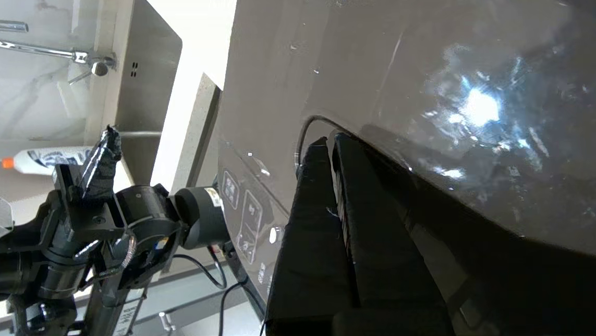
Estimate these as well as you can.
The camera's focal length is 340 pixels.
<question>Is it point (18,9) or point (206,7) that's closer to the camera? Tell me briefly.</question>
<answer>Closer: point (206,7)</answer>
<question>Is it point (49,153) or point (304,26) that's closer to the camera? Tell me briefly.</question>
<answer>Closer: point (304,26)</answer>
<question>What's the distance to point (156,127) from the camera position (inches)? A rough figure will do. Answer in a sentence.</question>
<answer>Its depth is about 49 in.</answer>
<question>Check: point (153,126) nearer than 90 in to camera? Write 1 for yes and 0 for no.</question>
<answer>1</answer>
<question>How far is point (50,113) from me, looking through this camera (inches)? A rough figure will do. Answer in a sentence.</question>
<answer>That's 45 in.</answer>
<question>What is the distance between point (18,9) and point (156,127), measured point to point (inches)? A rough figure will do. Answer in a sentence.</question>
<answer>The distance is about 19 in.</answer>
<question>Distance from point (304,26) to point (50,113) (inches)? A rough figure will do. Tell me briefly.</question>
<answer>Roughly 50 in in a straight line.</answer>
